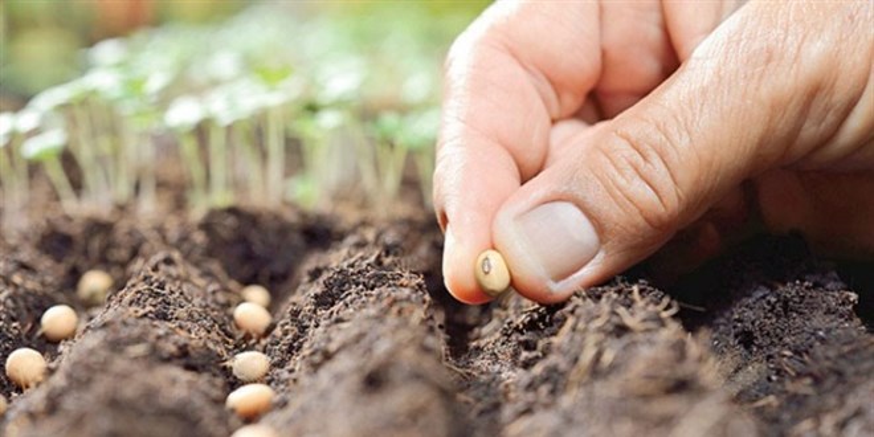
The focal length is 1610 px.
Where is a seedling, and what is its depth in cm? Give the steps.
Position in the image: (190, 145)
Edge pixels: (182, 97), (200, 208)
Size in the image = sqrt((200 - 182)^2 + (208 - 97)^2) = 112 px
Physical size ≈ 4.2 cm
Depth = focal length * physical size / size in the image = 1610 * 4.2 / 112 = 60.4 cm
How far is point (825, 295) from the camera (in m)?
0.408
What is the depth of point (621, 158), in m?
0.414
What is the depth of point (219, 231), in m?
0.544
